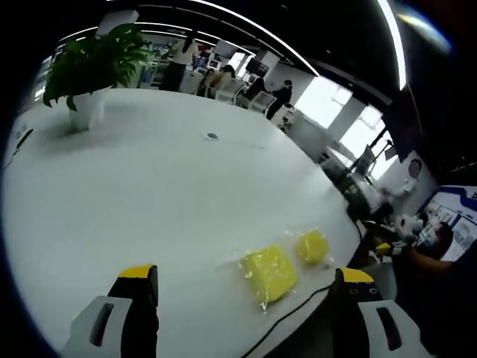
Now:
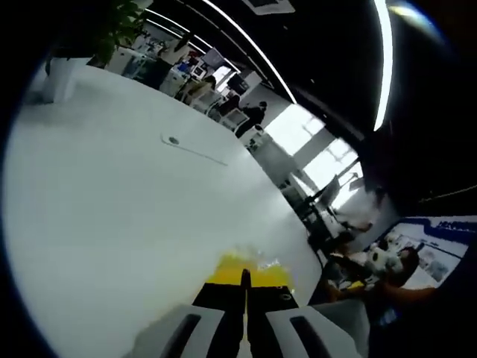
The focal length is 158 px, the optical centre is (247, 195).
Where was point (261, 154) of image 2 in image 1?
[295, 131]
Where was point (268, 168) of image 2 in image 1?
[305, 144]
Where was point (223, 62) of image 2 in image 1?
[235, 48]
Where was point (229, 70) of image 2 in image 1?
[244, 55]
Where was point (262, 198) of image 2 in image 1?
[301, 175]
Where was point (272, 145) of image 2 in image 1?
[305, 120]
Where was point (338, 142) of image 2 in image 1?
[369, 110]
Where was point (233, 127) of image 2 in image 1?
[263, 109]
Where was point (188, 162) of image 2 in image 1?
[230, 153]
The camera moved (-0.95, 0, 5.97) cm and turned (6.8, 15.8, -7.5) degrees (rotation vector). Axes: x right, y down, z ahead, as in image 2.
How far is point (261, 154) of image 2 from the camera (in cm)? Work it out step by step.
Match in image 1: (295, 131)
Lens distortion: too large to triangulate
Depth by eye ≈ 159.1 cm
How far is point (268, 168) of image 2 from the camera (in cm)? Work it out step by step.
Match in image 1: (305, 144)
Lens distortion: too large to triangulate
Depth by eye ≈ 162.4 cm
